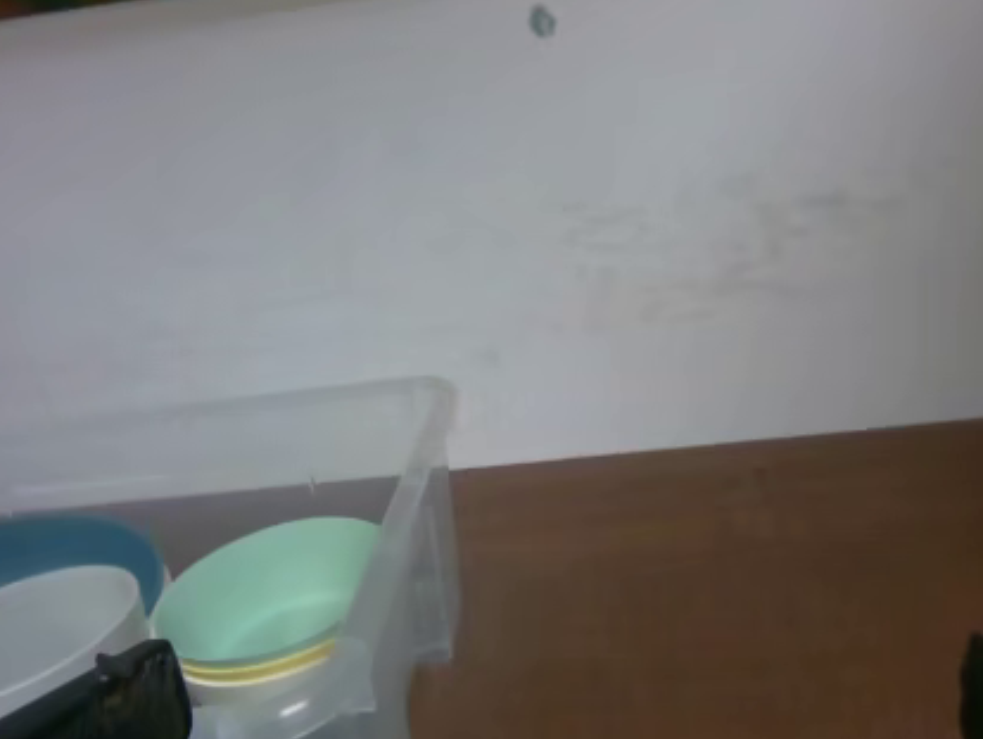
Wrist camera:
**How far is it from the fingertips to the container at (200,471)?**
approximately 42.9 centimeters

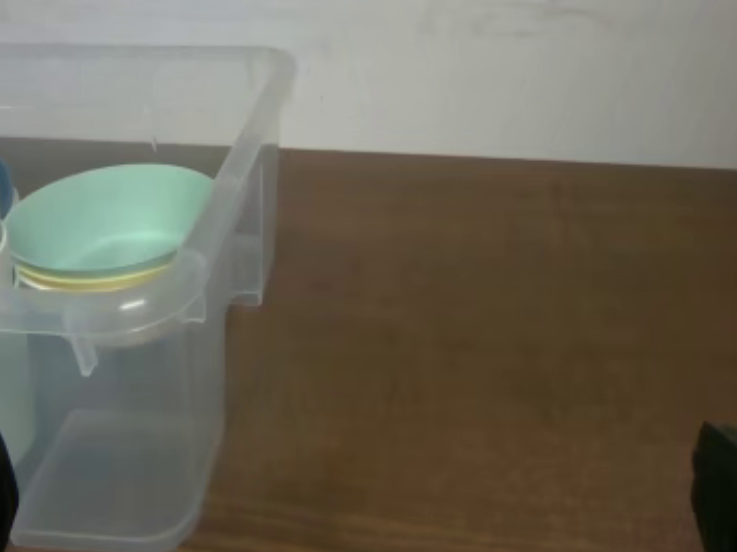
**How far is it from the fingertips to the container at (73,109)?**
approximately 40.5 centimeters

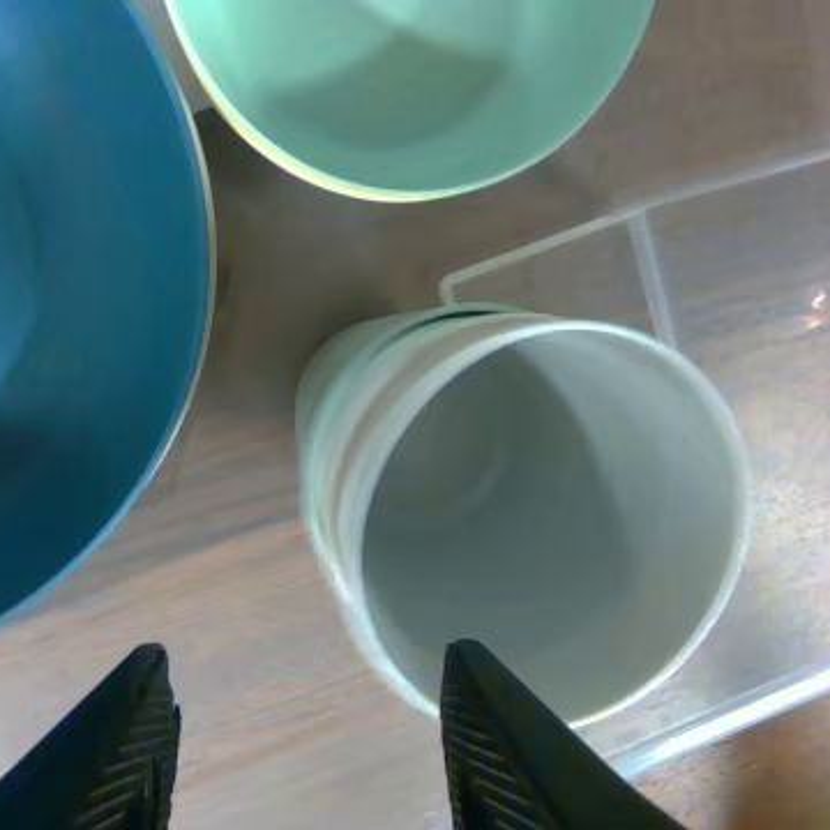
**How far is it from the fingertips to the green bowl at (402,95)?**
approximately 18.0 centimeters

